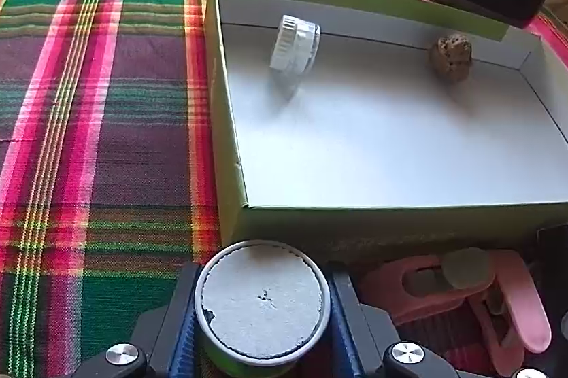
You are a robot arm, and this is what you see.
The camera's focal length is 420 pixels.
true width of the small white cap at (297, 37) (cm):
1.9
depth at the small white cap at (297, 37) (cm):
18.5
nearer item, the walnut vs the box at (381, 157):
box
